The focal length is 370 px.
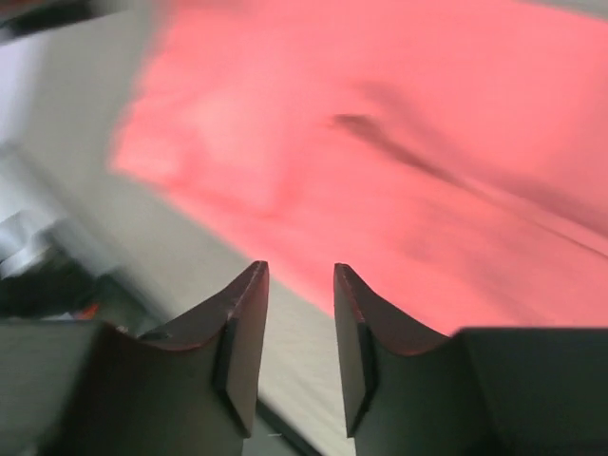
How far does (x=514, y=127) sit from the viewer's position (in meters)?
0.223

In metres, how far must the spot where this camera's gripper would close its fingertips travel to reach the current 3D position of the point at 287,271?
0.155

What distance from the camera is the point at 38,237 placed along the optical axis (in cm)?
47.6

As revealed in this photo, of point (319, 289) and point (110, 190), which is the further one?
point (110, 190)

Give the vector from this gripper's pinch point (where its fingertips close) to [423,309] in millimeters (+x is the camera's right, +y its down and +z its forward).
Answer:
(82, 37, 102)

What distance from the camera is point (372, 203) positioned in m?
0.266

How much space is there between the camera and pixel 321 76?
0.283m

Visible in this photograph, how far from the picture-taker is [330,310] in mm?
285

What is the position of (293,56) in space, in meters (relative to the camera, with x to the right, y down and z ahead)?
(-0.010, -0.136, 0.294)

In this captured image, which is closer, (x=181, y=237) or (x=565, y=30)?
(x=565, y=30)

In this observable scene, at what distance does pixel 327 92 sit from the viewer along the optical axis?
281 mm

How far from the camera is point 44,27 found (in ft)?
0.816

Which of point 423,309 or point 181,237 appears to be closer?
point 423,309

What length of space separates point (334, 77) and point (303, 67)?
29 millimetres

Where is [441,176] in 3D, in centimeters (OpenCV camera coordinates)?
(8.9, -3.4, 24.3)

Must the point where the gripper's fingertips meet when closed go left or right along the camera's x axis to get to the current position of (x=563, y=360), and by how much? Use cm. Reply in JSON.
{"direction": "right", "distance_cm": 2.6}

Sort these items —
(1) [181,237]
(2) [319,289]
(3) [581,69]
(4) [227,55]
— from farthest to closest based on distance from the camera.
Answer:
(1) [181,237]
(4) [227,55]
(2) [319,289]
(3) [581,69]

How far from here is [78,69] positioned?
17.04 inches

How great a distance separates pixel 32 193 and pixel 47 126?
92 millimetres

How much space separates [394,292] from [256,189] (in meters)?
0.141

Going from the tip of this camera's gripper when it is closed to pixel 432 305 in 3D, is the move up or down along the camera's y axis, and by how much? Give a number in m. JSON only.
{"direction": "down", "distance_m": 0.034}

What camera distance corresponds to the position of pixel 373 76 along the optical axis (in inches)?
10.36

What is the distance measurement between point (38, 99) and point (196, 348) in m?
0.560

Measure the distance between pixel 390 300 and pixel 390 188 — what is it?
0.079 meters

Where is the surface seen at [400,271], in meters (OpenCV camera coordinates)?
(0.066, 0.030, 0.257)

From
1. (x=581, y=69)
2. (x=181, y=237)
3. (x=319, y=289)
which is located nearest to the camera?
(x=581, y=69)

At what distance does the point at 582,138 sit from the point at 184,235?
0.316 meters
